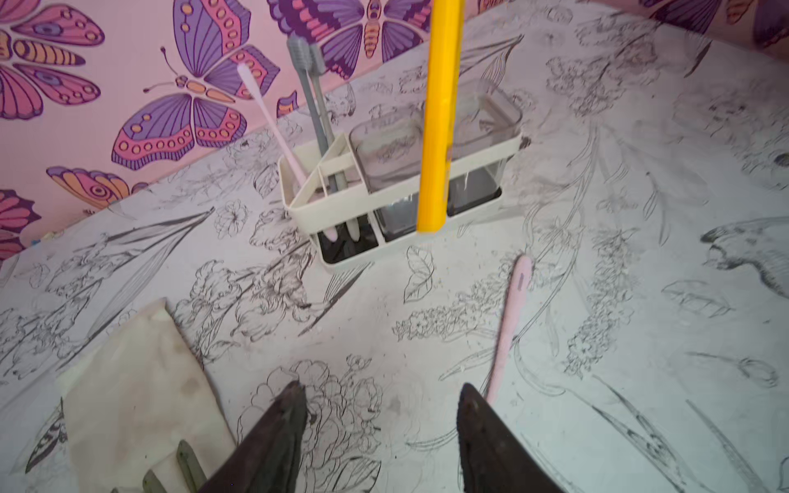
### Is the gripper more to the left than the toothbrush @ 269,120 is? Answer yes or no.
No.

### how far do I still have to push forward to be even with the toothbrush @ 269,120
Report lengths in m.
0.207 m more.

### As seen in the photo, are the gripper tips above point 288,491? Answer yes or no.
Yes.

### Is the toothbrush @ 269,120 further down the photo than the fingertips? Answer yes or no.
No.

